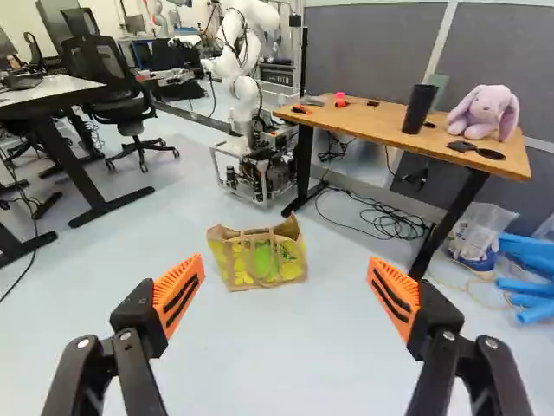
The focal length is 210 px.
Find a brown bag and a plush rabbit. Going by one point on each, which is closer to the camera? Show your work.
Brown bag: pixel (260, 264), depth ≈ 109.4 cm
Plush rabbit: pixel (486, 112), depth ≈ 79.0 cm
Depths: 79.0 < 109.4
Closer: plush rabbit
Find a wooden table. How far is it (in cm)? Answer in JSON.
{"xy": [380, 128], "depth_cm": 94.5}
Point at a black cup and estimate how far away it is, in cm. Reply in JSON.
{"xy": [419, 110], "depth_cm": 84.3}
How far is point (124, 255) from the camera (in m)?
1.279
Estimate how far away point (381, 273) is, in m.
0.147
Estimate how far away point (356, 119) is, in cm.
105.2
